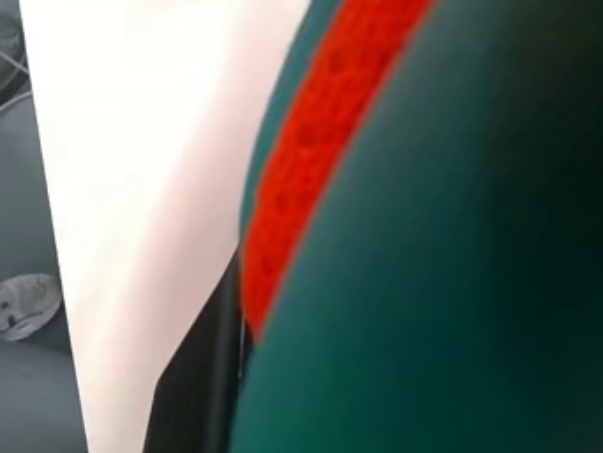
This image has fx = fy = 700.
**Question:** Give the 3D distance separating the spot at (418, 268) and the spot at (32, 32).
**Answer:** Approximately 333mm.

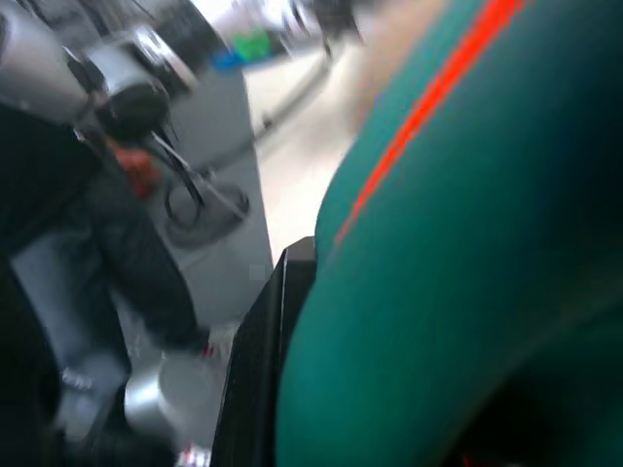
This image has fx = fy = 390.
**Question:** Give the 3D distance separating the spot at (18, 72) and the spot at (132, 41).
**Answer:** Approximately 87mm.

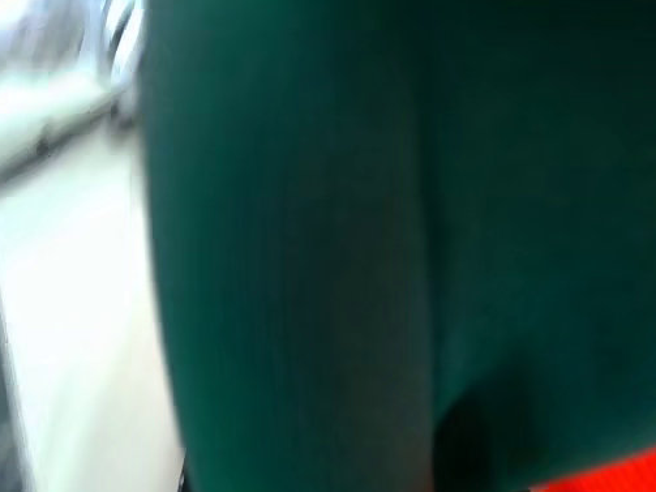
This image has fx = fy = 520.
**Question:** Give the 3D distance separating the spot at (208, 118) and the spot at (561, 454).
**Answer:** Approximately 62mm.

